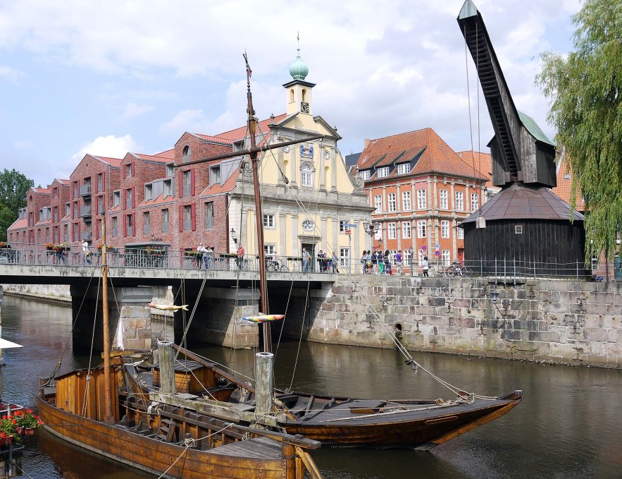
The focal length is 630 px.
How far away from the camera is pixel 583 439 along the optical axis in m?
16.5

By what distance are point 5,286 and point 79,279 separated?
5272 centimetres

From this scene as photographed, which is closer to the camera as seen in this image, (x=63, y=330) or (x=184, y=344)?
(x=184, y=344)

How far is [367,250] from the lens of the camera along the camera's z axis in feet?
153

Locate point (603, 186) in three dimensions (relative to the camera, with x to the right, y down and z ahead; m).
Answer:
(11.74, -2.12, 25.28)

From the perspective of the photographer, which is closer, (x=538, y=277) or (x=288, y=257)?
(x=538, y=277)

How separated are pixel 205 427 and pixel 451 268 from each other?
2389 cm

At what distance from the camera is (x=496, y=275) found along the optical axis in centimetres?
2938

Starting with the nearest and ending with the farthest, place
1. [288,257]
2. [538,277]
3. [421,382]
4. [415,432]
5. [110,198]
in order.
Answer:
[415,432] → [421,382] → [538,277] → [288,257] → [110,198]

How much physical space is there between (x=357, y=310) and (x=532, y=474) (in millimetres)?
21034

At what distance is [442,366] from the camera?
2748cm

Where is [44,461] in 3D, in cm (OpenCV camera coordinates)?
(-651, 542, 1521)

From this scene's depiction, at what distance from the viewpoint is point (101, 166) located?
2189 inches

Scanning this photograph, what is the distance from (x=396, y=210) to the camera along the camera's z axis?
59625 millimetres

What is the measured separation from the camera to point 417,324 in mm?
32152

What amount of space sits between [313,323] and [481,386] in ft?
51.2

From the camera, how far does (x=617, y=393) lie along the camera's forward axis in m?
21.5

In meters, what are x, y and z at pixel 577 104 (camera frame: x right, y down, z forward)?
(11.30, -5.69, 26.66)

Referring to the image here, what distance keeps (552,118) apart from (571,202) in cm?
380

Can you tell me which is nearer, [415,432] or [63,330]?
[415,432]

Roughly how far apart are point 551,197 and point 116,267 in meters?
21.5

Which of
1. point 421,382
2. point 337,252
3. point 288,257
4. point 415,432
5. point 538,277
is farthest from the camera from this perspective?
point 337,252

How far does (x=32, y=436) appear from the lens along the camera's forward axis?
17184 millimetres
